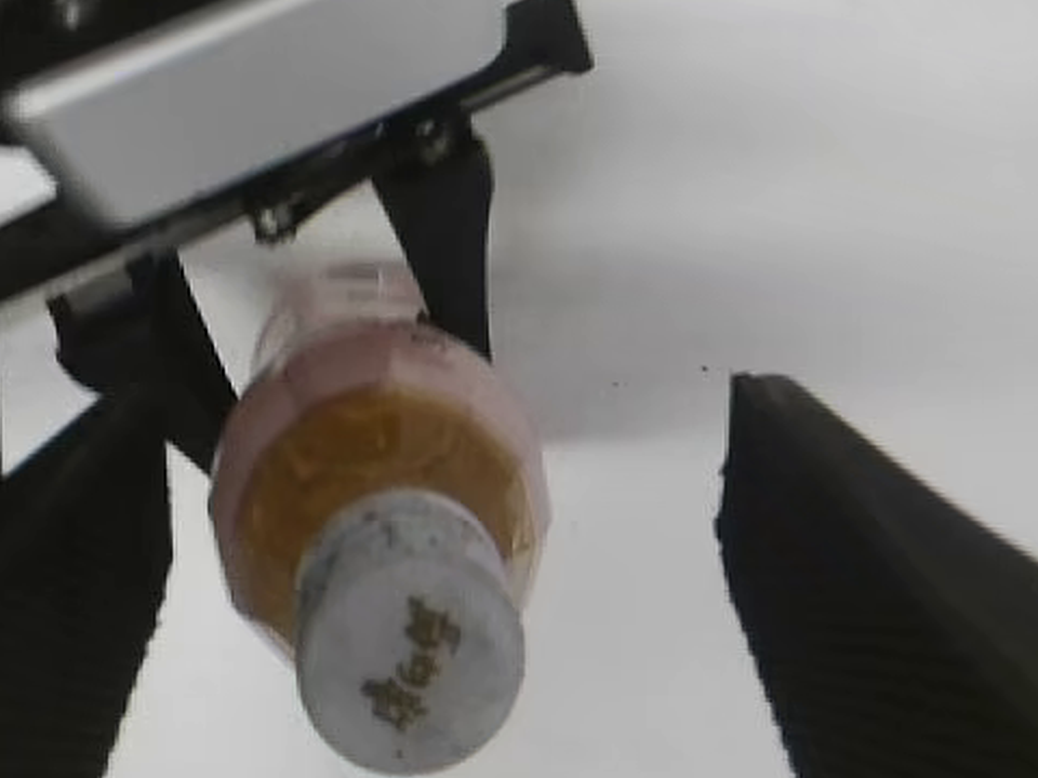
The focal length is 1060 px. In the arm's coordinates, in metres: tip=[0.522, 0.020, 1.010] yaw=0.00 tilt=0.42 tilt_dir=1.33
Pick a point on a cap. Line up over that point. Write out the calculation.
Cap: pixel (409, 660)
Going straight down, the gripper lands at: (412, 382)
Offset right in the picture ≈ -0.005 m
Offset up in the picture ≈ -0.027 m
Picture right, in the arm's axes = (cos(yaw), sin(yaw)) = (cos(0.00), sin(0.00)) = (1.000, 0.000)
Picture up, in the arm's axes = (-sin(yaw), cos(yaw)) = (0.000, 1.000)
Move = offset right × picture right + offset up × picture up = -0.005 × (1.000, 0.000) + (-0.027) × (0.000, 1.000) = (-0.005, -0.027) m
Target = tip + move = (0.522, 0.020) + (-0.005, -0.027) = (0.517, -0.007) m
Distance to move = √((-0.005)² + (-0.027)²) = 0.027 m
Lined up before moving (within 0.02 m)? 0.027 ≥ 0.02, so no
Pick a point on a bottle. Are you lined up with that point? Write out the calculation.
Bottle: pixel (375, 450)
Going straight down, the gripper lands at: (412, 382)
Offset right in the picture ≈ -0.007 m
Offset up in the picture ≈ -0.009 m
Picture right, in the arm's axes = (cos(yaw), sin(yaw)) = (cos(0.00), sin(0.00)) = (1.000, 0.000)
Picture up, in the arm's axes = (-sin(yaw), cos(yaw)) = (0.000, 1.000)
Move = offset right × picture right + offset up × picture up = -0.007 × (1.000, 0.000) + (-0.009) × (0.000, 1.000) = (-0.007, -0.009) m
Target = tip + move = (0.522, 0.020) + (-0.007, -0.009) = (0.515, 0.011) m
Distance to move = √((-0.007)² + (-0.009)²) = 0.011 m
Lined up (within 0.02 m)? 0.011 < 0.02, so yes
